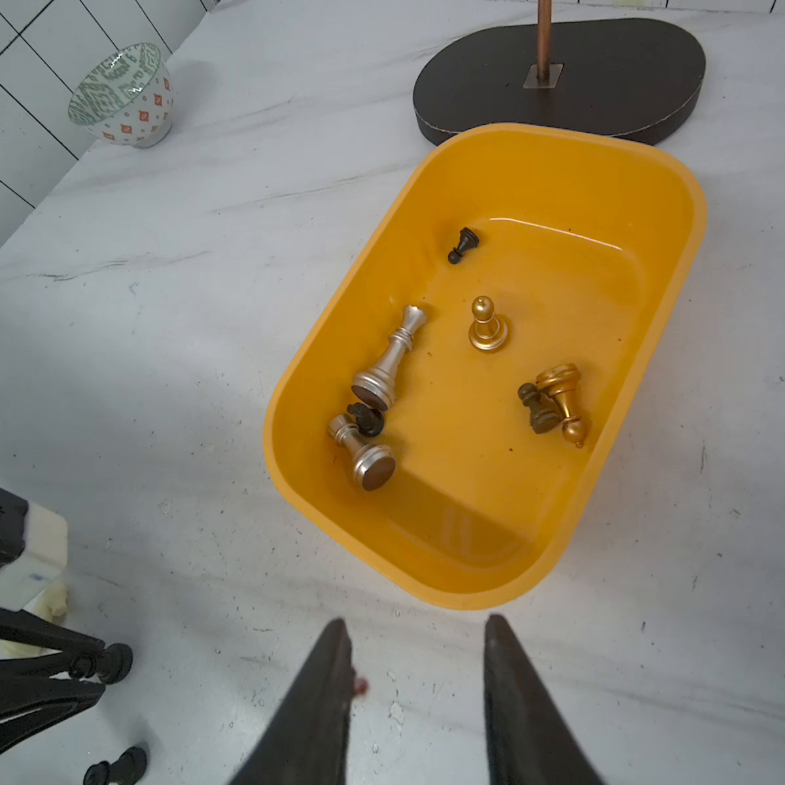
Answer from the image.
**Suppose you drive the end effector forward by 0.09 meters. Would you still come up short of the yellow box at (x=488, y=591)? Return JSON.**
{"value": false}

**Left/right offset of the yellow box with respect to the end effector in m? Return JSON. Positive means right.**
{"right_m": 0.029}

